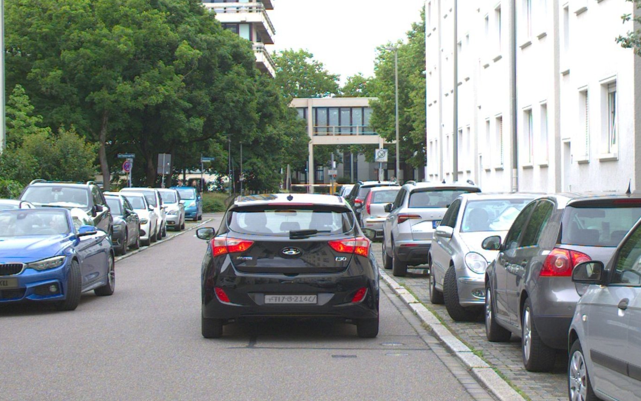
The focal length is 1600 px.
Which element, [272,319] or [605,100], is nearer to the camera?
[272,319]

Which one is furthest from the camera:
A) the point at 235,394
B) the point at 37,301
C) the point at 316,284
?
the point at 37,301

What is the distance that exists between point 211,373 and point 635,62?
58.1 feet

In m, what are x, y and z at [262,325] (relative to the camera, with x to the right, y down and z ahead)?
(-0.58, 1.22, 15.69)

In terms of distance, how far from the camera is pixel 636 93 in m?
29.0

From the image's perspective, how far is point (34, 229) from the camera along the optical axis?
2288 cm

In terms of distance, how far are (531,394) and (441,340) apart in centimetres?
436

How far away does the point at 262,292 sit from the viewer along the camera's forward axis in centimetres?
1510

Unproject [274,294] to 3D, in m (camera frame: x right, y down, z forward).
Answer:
(-0.43, 0.88, 15.01)

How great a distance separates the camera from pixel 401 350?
1506cm

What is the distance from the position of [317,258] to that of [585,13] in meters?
20.2

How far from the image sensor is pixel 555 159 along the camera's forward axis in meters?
38.8

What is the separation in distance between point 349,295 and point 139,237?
79.7 feet

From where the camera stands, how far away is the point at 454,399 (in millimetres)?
11509

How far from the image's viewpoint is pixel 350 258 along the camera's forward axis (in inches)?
596

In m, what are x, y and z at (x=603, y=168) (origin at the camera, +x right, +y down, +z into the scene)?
(5.73, -0.65, 32.21)

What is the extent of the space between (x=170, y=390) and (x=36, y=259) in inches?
333

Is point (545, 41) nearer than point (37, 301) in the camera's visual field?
No

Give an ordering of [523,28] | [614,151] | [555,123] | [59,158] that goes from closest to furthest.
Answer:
1. [614,151]
2. [555,123]
3. [523,28]
4. [59,158]

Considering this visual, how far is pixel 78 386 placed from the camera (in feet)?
40.4

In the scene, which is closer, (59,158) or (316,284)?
(316,284)

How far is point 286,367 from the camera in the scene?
44.6 feet

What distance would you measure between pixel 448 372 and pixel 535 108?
2916 cm
